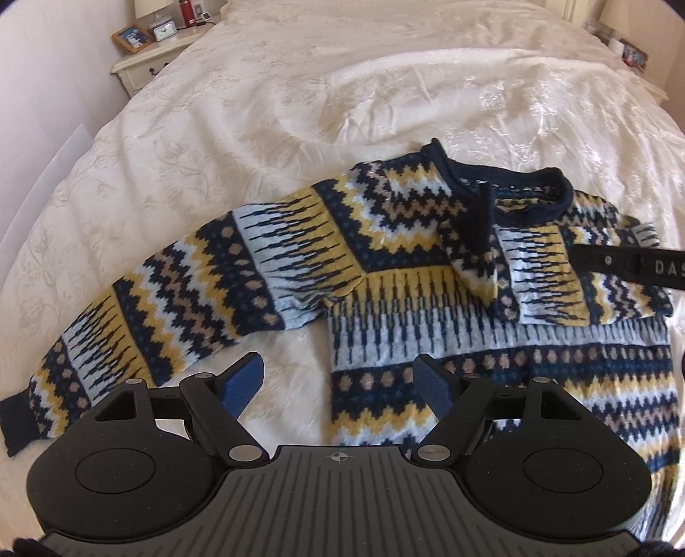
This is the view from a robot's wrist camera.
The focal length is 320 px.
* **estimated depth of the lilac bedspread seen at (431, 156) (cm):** Not found
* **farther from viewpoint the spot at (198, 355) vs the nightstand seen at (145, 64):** nightstand seen at (145, 64)
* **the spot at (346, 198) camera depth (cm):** 31
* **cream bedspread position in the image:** (342, 86)
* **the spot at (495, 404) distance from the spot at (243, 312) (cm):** 20
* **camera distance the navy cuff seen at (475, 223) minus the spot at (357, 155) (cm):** -5
